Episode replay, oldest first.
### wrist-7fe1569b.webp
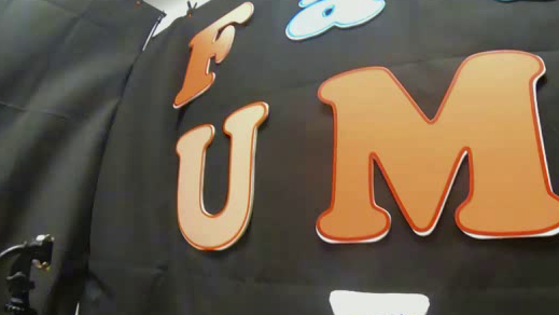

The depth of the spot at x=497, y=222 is 353 millimetres.
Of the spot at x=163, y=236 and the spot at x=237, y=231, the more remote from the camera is the spot at x=163, y=236.
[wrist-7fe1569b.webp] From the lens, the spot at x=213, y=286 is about 632 millimetres away.
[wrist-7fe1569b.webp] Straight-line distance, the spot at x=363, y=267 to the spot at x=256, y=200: 243 millimetres.
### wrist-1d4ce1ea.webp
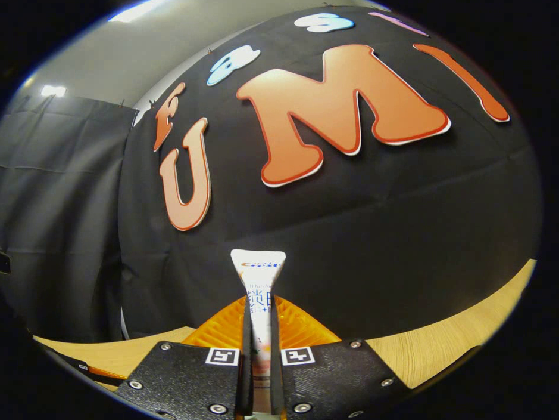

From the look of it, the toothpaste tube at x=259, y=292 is 131 millimetres from the camera.
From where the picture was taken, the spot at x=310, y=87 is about 291 millimetres away.
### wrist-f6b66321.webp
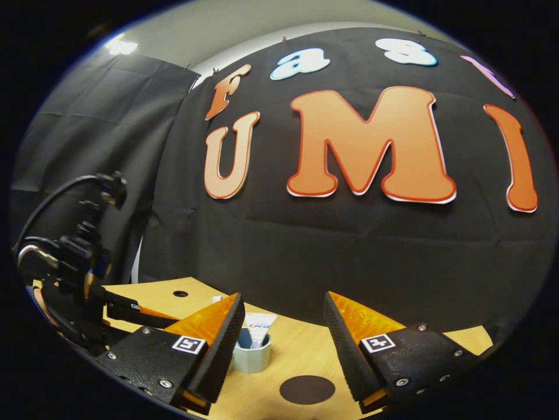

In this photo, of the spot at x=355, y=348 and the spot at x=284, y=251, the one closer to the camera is the spot at x=355, y=348.
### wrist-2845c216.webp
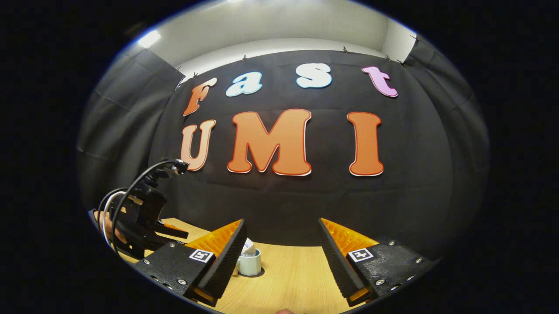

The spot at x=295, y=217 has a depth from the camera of 505 millimetres.
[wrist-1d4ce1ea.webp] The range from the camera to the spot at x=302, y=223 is 312 millimetres.
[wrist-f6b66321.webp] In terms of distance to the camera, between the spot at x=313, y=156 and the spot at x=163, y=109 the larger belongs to the spot at x=163, y=109.
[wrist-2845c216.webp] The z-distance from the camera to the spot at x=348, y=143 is 485 millimetres.
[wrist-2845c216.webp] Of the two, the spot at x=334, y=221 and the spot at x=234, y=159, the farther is the spot at x=234, y=159.
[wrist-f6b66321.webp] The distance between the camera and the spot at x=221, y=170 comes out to 596 millimetres.
